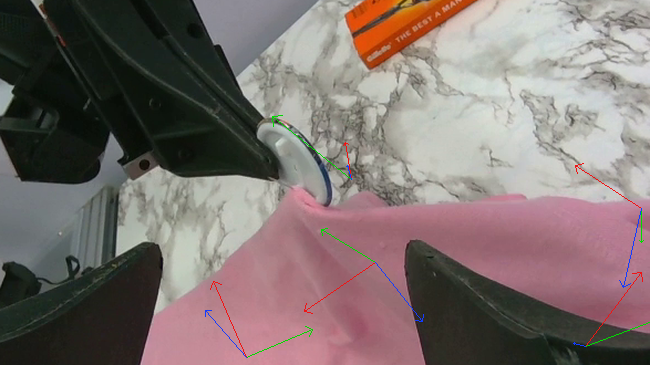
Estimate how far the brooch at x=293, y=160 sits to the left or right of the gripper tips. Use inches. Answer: right: 0.2 inches
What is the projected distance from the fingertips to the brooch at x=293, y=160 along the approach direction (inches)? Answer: 1.5 inches
